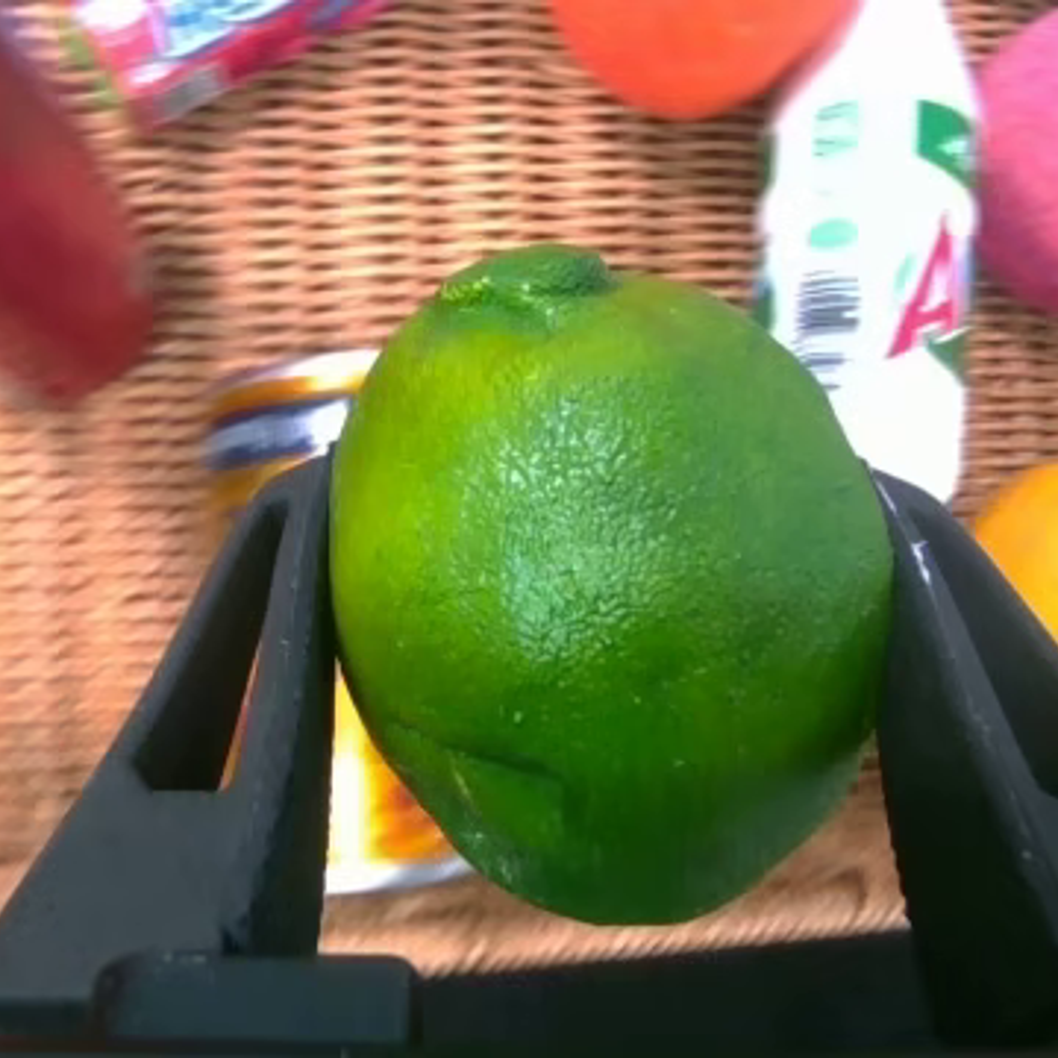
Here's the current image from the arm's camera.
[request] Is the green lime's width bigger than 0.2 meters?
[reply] no
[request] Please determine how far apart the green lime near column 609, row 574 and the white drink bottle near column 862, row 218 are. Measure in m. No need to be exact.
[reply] 0.16 meters
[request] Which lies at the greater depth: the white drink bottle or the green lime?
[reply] the white drink bottle
